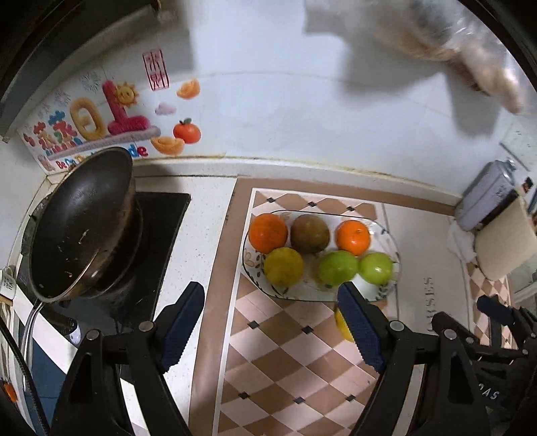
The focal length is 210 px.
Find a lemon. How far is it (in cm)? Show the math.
Pixel: (284, 265)
Edge pixels: (263, 266), (303, 266)
Span in pixels = 303 − 263 = 40 px
Actual span ≈ 5.8 cm
Depth = focal length × actual span / span in pixels = 210 × 5.8 / 40 = 30.4 cm
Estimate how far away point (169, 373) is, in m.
0.243
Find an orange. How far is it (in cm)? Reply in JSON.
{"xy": [353, 238], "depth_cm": 31.2}
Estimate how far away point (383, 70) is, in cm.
21.0
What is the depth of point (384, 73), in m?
0.215
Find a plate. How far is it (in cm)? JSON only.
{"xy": [308, 289], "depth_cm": 31.1}
